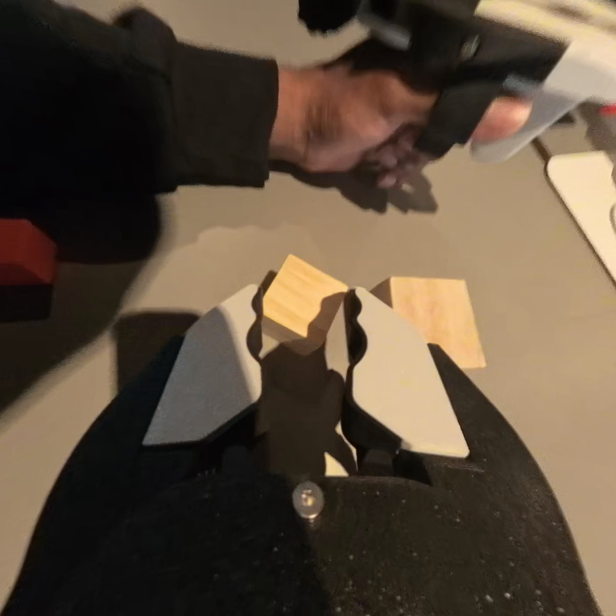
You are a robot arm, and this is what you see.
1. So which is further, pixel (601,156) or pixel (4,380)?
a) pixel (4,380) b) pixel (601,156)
b) pixel (601,156)
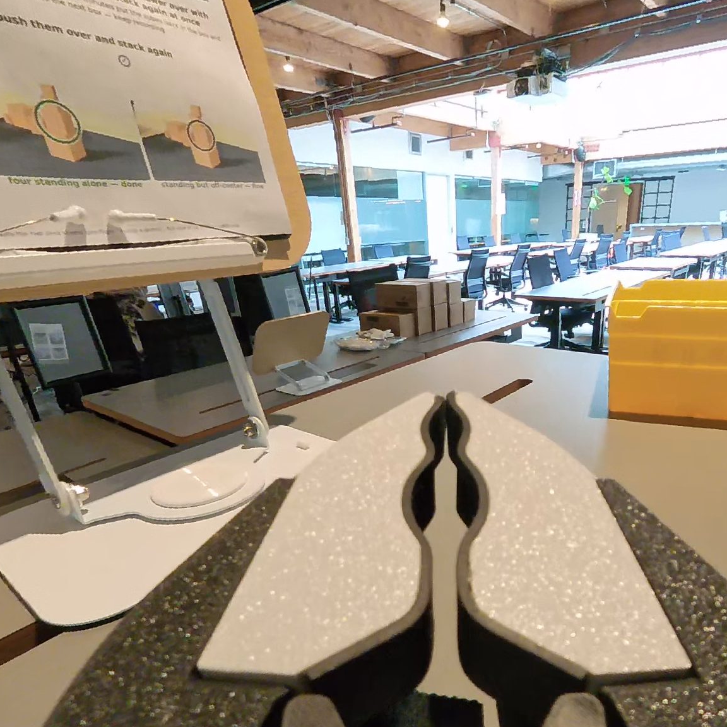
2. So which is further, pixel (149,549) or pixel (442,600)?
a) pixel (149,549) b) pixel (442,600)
a) pixel (149,549)
